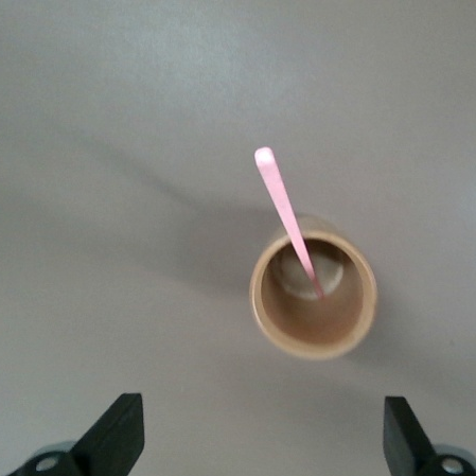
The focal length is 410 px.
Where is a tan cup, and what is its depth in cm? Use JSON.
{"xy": [311, 328], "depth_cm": 30.7}
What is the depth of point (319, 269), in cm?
37.2
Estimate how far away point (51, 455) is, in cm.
10.8
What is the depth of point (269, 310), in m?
0.284
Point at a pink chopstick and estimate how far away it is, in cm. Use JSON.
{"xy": [264, 158], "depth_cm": 16.5}
